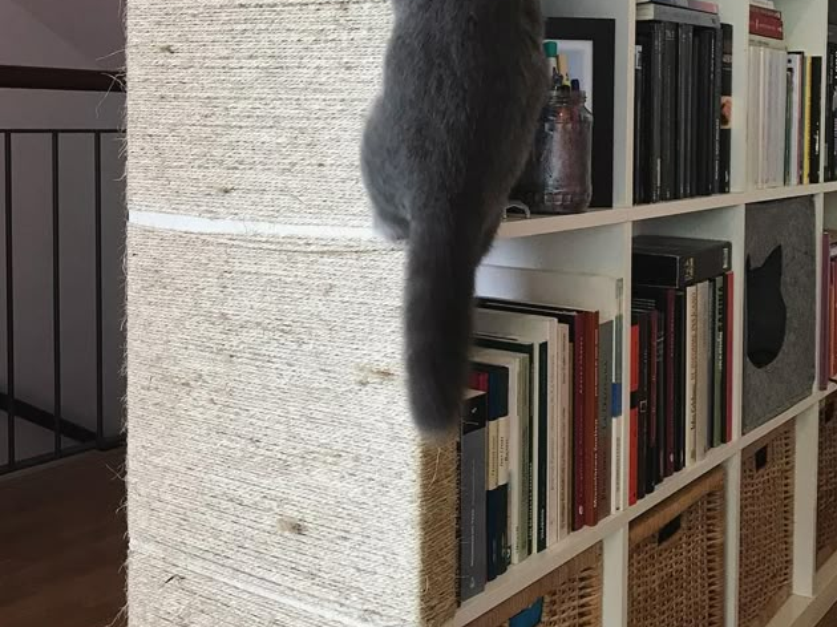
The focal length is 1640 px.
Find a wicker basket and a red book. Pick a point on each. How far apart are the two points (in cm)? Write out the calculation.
Wicker basket: pixel (767, 530), depth: about 229.3 cm
Red book: pixel (579, 419), depth: about 179.6 cm
Offset in the image plane: about 37.9 cm
Depth offset = 229.3 - 179.6 = 49.7 cm
Total distance = sqrt(offset in the image plane^2 + depth offset^2) = sqrt(37.9^2 + 49.7^2) = 62.5 cm
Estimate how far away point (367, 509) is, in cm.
153.9
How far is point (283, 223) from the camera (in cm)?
159.2
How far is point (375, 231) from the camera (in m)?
1.522
